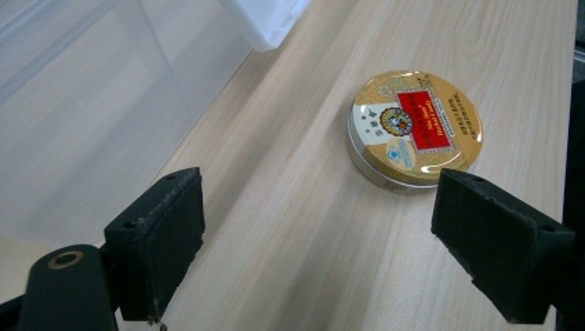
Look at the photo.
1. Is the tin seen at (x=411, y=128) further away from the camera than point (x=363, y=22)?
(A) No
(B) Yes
A
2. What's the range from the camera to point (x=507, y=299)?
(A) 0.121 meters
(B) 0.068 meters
B
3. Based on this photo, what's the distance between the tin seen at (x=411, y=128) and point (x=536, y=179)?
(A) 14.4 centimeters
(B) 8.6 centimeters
B
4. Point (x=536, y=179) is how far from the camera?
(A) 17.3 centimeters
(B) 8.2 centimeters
A
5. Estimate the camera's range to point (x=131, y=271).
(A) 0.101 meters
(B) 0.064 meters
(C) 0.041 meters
B
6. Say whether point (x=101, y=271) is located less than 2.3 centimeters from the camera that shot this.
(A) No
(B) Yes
A
